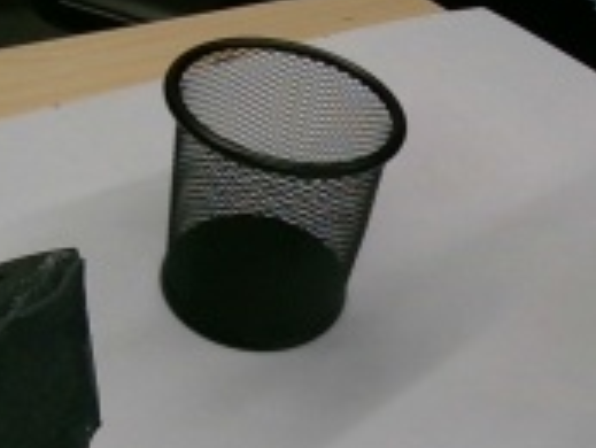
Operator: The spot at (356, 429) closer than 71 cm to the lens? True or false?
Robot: True.
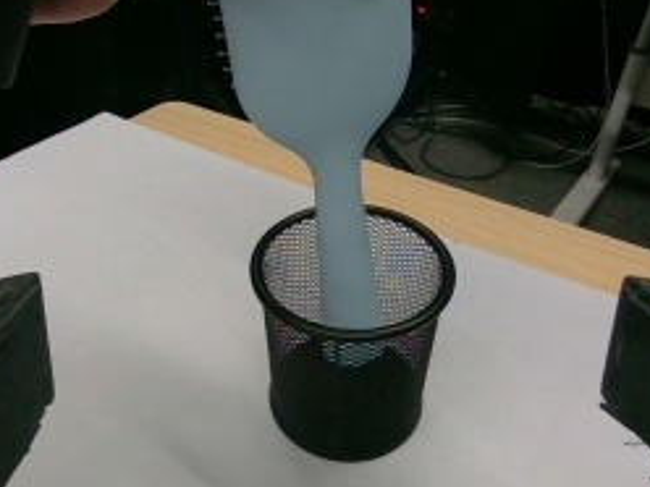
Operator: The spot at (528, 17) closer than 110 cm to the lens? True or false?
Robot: False.
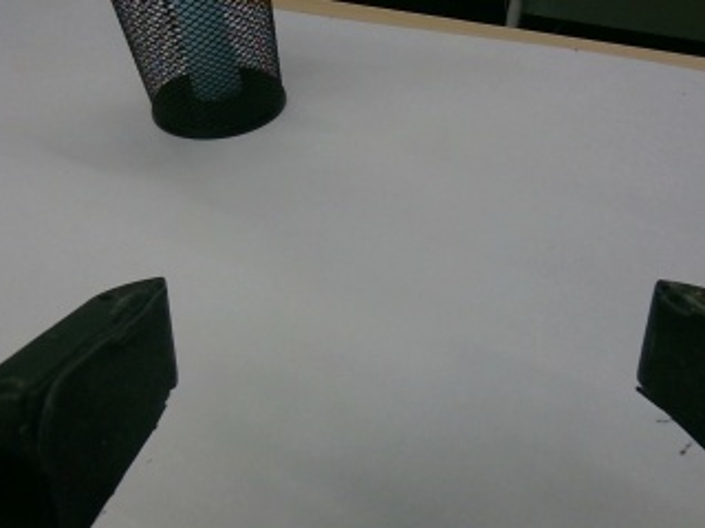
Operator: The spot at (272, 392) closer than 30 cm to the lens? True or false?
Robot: True.
